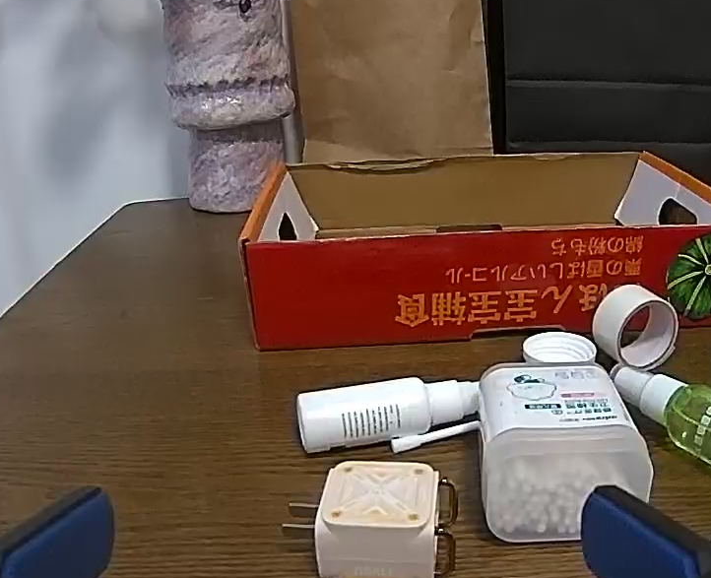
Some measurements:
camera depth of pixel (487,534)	285mm.
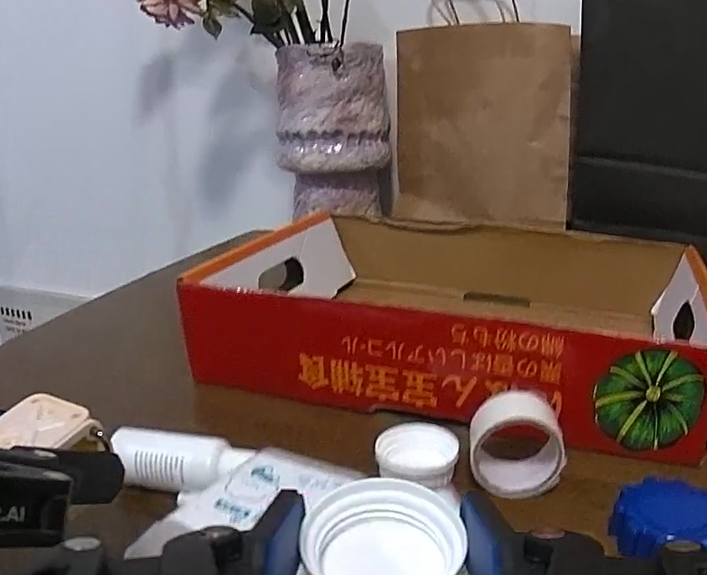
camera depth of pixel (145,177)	980mm.
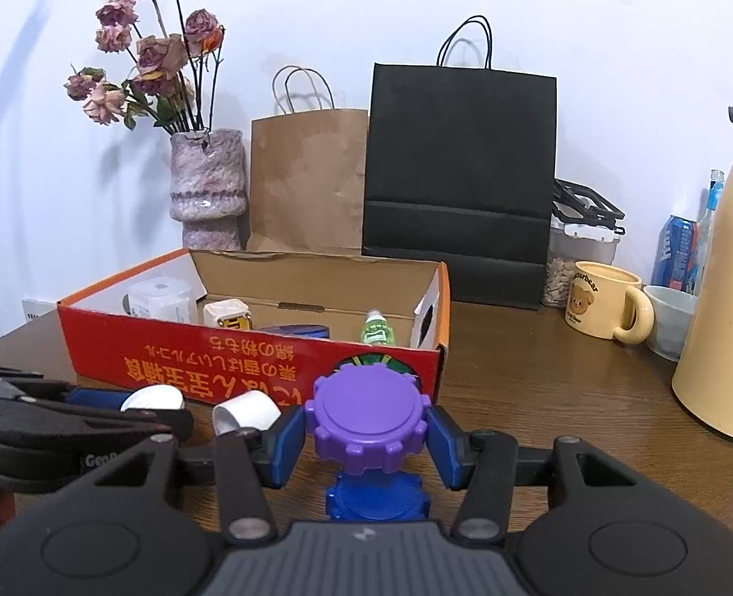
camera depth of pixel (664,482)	188mm.
